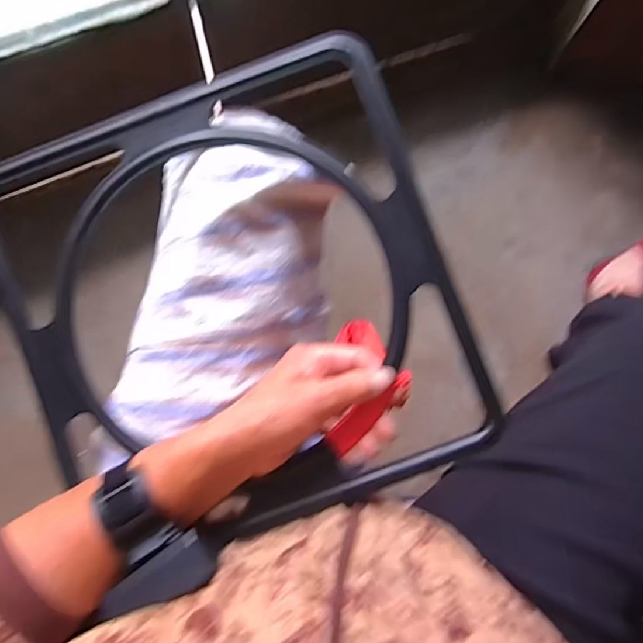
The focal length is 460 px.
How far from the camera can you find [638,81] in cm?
89.0

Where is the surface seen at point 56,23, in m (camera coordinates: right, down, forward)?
(-0.361, -0.404, 0.627)

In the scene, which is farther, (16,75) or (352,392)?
(16,75)

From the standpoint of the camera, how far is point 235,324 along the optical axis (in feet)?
1.123

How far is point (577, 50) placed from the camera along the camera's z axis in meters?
0.917

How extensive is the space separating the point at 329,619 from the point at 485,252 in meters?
0.752

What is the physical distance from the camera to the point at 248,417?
30.2 centimetres

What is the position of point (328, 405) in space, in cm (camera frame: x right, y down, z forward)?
(0.4, 5.7, 31.0)

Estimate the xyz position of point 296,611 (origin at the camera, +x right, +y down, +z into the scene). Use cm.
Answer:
(-1.3, 14.9, 23.3)

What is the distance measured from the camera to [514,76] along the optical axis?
1.013 m

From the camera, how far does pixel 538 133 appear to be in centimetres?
99.4

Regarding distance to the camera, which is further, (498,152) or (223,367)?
(498,152)

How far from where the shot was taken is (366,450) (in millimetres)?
336

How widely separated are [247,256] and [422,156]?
0.746 m

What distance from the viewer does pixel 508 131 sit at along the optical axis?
97.8 cm

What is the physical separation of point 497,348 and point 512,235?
212mm

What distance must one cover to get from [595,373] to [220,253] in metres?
0.384

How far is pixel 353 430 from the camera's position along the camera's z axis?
34.0 cm

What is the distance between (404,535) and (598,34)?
3.281 ft

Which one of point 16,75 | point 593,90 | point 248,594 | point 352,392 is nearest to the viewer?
point 248,594

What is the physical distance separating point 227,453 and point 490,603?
0.194m

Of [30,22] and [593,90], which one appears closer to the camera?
[30,22]

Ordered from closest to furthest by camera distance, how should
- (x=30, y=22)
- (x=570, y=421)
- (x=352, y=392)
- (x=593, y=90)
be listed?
(x=352, y=392) → (x=570, y=421) → (x=30, y=22) → (x=593, y=90)
